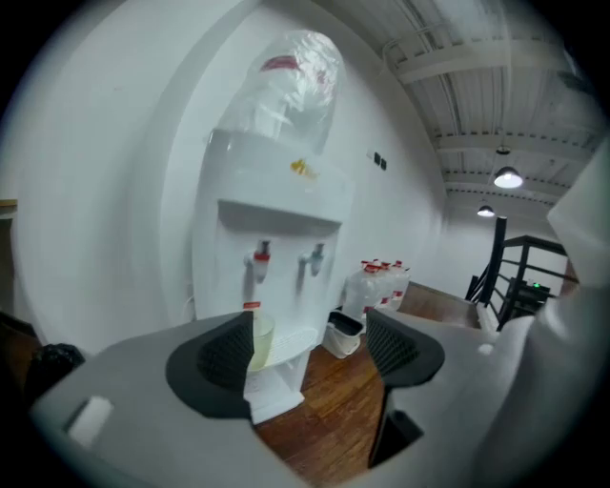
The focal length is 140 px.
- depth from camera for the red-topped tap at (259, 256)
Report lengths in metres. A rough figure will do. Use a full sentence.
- The estimated depth of the red-topped tap at (259, 256) from the camera is 0.22 m.
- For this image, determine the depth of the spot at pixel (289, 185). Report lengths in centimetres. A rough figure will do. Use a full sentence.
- The range from the camera to the spot at pixel (289, 185) is 24 cm.
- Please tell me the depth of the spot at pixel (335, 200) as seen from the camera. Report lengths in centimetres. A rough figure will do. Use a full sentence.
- Seen from the camera, the spot at pixel (335, 200) lies at a depth of 31 cm.
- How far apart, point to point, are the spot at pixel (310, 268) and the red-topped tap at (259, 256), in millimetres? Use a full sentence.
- The segment joining the spot at pixel (310, 268) and the red-topped tap at (259, 256) has a length of 158 mm.
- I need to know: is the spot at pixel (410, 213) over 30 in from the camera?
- Yes
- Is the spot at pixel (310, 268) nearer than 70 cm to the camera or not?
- Yes
